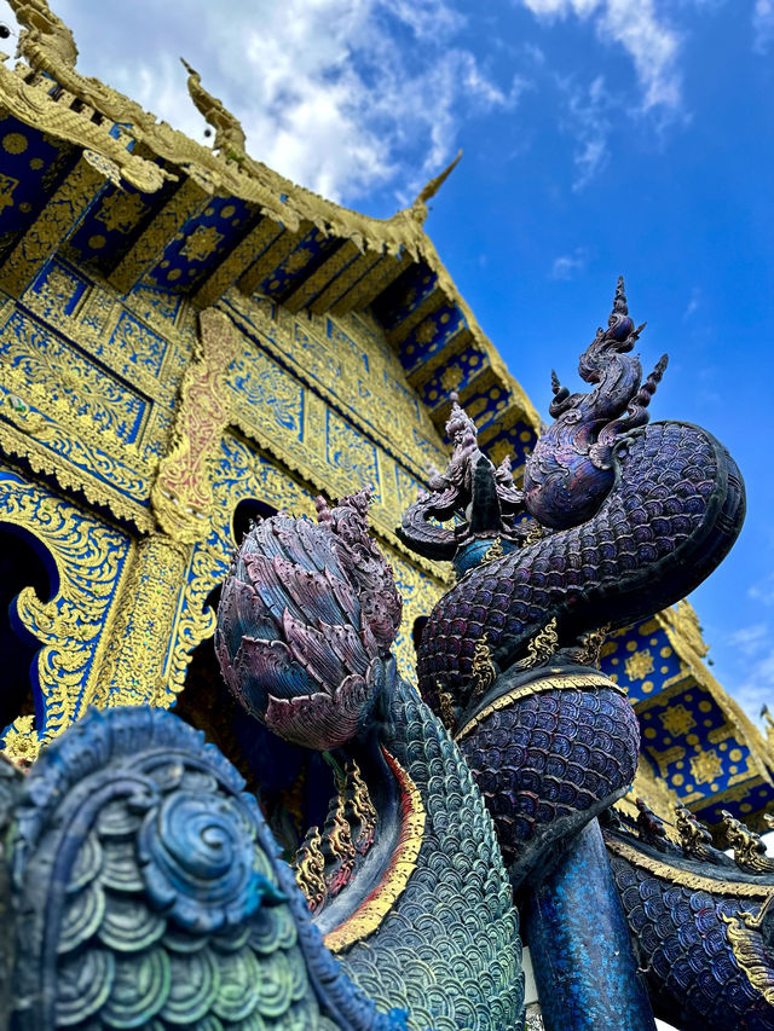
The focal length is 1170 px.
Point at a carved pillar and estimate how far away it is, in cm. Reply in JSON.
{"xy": [585, 945], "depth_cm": 267.7}
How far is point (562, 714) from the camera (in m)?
2.800
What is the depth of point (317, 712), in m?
2.440
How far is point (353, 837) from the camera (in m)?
2.573
